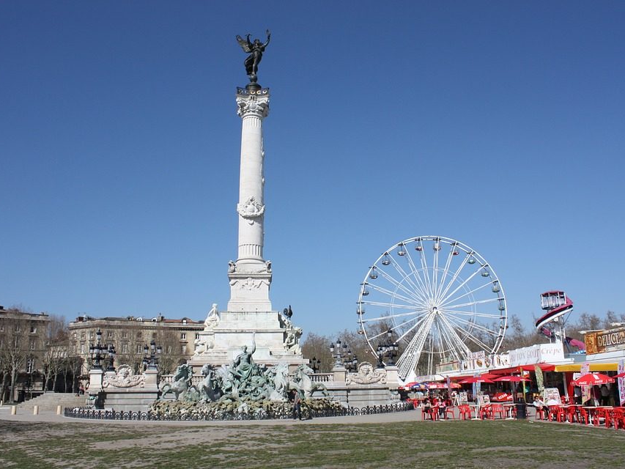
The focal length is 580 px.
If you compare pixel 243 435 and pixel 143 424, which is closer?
pixel 243 435

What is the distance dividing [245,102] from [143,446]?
111ft

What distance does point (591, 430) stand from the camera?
18868 millimetres

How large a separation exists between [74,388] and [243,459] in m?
60.6

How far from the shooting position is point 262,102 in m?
45.4

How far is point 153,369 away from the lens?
108 ft

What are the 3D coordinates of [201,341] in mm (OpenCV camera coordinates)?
(-7499, 7180, 39052)

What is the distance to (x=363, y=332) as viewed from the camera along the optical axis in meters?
51.6

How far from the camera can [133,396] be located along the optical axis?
30.7 metres

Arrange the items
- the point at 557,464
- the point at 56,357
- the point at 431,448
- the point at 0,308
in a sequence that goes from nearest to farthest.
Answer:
the point at 557,464, the point at 431,448, the point at 56,357, the point at 0,308

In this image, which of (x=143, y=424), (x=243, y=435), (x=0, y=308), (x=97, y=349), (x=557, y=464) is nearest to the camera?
(x=557, y=464)

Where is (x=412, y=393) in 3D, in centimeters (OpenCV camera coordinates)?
(868, 1388, 5022)

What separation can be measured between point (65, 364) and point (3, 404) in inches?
625

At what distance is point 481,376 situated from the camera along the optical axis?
3205cm

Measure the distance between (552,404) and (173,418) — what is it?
1623 cm

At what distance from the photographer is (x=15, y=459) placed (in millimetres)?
13966

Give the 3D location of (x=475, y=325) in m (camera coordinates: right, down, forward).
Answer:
(14.51, 8.07, 51.36)

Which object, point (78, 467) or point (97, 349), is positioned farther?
point (97, 349)

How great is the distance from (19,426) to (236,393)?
902 centimetres

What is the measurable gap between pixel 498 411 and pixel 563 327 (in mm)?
21195

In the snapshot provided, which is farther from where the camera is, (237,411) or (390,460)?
(237,411)

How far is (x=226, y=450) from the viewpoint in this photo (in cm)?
1480

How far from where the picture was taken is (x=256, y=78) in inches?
1879
